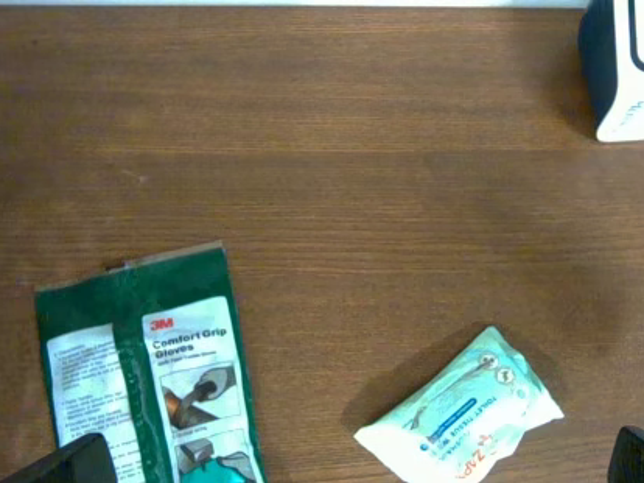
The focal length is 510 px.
lateral delta fingertips to the wipes pack at x=455, y=427

2.3 inches to the right

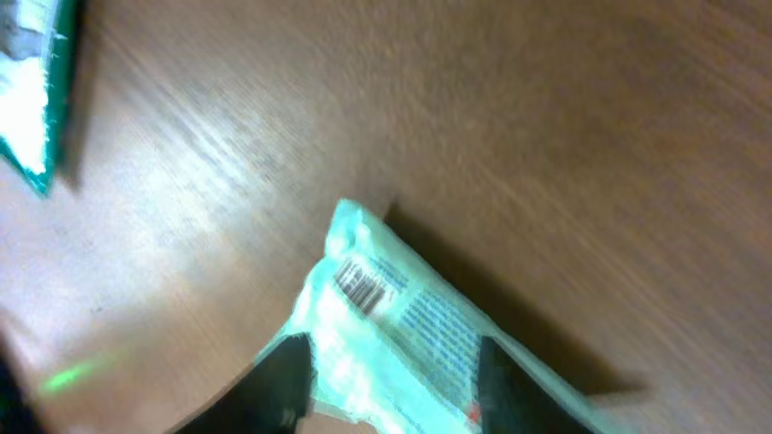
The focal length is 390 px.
lateral delta fingertips to the green packet at x=36, y=19

7.9 inches to the left

